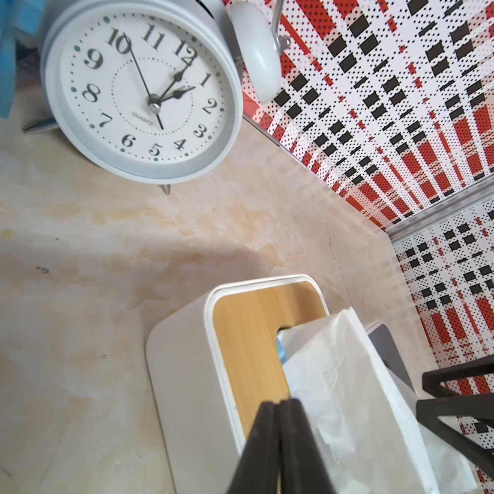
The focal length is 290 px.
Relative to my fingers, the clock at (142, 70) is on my left.
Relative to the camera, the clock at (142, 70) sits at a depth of 16 centimetres.
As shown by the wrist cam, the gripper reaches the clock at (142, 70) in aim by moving up.
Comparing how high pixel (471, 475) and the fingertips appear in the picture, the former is lower.
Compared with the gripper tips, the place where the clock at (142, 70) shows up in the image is higher.
